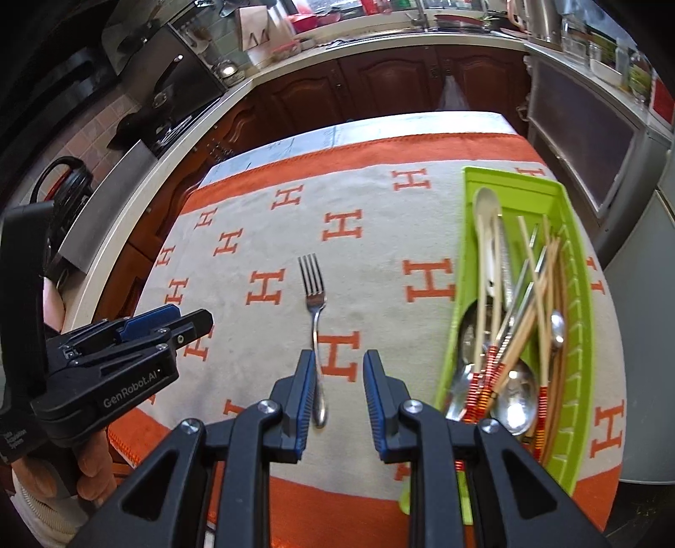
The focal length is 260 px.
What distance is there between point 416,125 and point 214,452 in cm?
48.5

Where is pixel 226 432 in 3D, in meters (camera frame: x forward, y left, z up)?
(0.066, 0.035, -0.044)

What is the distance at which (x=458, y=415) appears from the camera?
143mm

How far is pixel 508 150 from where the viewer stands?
275 millimetres

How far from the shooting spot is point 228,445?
0.201 ft

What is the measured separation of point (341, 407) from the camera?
0.640 ft

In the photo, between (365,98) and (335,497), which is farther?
(365,98)

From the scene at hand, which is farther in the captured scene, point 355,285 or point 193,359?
point 193,359

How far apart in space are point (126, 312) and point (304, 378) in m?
0.55

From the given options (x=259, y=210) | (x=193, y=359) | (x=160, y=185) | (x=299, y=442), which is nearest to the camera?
(x=299, y=442)

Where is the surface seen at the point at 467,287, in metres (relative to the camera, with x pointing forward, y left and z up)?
(0.205, -0.112, 0.003)

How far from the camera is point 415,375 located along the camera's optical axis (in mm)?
190

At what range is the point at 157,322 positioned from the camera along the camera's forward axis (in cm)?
16.5

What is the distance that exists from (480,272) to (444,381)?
0.10m

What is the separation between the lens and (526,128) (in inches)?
27.87

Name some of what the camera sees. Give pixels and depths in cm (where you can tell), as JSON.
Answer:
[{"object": "fork", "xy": [314, 304], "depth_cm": 24.8}, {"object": "green tray", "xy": [460, 287]}]

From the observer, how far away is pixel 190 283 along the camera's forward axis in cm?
33.5

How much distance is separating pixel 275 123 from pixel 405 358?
3.677ft
